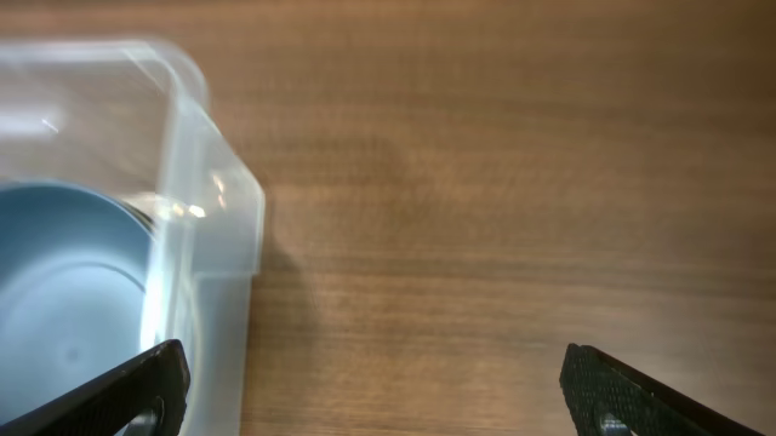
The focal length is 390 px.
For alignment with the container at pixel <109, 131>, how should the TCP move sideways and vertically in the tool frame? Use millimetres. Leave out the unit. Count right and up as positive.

-155, 24

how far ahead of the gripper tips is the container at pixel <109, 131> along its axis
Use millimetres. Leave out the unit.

145

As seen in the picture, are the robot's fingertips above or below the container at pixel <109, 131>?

below

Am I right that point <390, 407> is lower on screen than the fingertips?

yes

